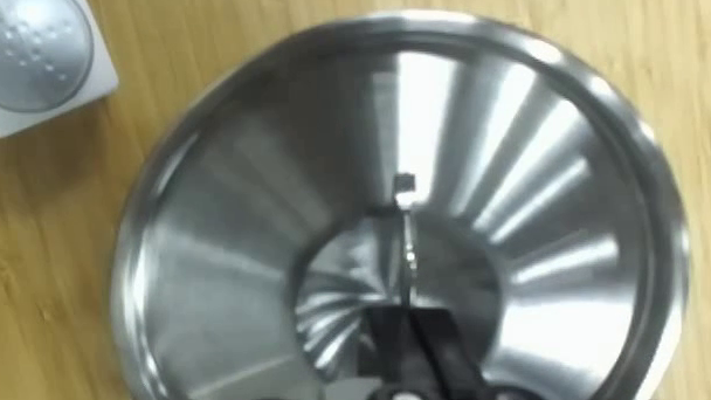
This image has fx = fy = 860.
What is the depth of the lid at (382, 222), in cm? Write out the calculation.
Physical span ≈ 11.5 cm
Edges: (116, 241), (681, 202)
Span in pixels = √((681 - 116)² + (241 - 202)²) = 566 px
Depth = focal length · physical span / span in pixels = 860 · 11.5 / 566 = 17.5 cm
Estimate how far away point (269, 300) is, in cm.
18.1
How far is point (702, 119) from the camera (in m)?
0.30
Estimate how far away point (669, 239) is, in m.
0.17
